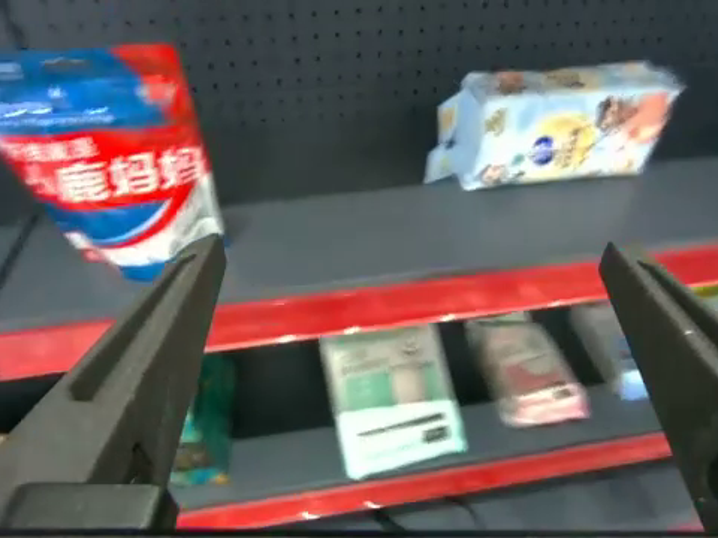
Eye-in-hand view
Query: If a tool must reach the tissue pack seen at column 558, row 123 from the side facing the red-and-blue pouch seen at column 97, row 157, is that right or left, from the camera's view?
Result: left
Query: To make the red-and-blue pouch seen at column 97, row 157's bounding box enclose the tissue pack seen at column 558, row 123 as well, do you extend it on the left or right side?
Result: right
